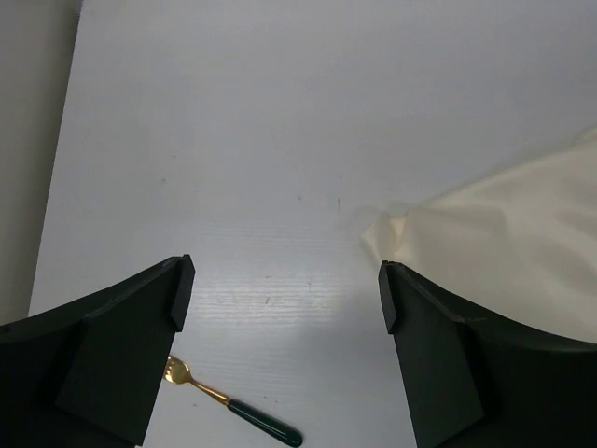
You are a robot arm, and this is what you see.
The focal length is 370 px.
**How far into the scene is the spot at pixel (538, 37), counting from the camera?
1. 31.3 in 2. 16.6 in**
2

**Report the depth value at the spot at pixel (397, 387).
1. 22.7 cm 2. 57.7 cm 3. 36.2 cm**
3

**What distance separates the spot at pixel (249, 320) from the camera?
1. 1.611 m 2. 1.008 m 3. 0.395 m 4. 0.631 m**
3

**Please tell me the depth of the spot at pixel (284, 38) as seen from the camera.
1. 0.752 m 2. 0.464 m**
2

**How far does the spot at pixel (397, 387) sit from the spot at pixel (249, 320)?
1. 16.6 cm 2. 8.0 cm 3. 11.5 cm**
1

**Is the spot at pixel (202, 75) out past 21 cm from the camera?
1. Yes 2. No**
1

